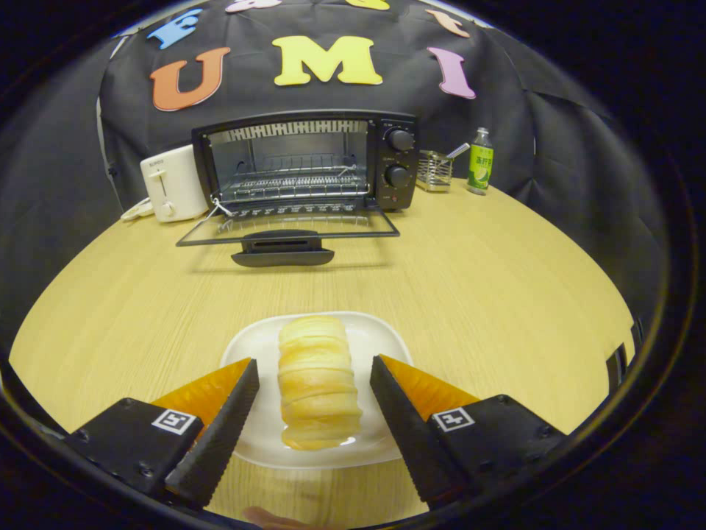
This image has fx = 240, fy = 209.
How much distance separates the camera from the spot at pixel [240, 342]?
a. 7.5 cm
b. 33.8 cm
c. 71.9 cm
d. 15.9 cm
d
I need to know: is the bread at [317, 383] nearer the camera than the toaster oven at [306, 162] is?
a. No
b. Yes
b
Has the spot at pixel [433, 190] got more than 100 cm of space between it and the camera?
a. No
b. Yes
a
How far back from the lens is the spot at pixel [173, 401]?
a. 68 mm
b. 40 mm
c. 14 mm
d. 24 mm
a
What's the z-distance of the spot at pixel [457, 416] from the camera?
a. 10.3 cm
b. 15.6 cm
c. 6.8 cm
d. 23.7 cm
c
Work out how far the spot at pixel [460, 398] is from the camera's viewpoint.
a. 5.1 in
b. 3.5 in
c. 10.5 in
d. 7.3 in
b
